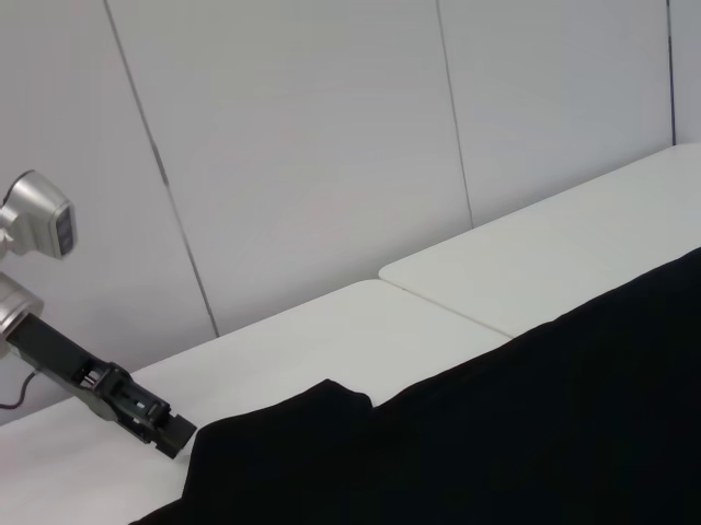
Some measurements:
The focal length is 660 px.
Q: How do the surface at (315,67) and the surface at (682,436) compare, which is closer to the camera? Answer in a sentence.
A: Of the surface at (315,67) and the surface at (682,436), the lower depth value goes to the surface at (682,436).
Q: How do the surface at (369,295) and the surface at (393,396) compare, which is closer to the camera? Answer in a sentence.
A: Of the surface at (369,295) and the surface at (393,396), the lower depth value goes to the surface at (393,396).
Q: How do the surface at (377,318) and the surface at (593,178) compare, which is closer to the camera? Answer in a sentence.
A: Of the surface at (377,318) and the surface at (593,178), the lower depth value goes to the surface at (377,318).
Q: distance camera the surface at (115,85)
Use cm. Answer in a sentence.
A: Measured from the camera, the surface at (115,85) is 70 cm away.
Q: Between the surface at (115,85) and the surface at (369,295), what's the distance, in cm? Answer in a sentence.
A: The surface at (115,85) and the surface at (369,295) sit about 36 cm from each other.
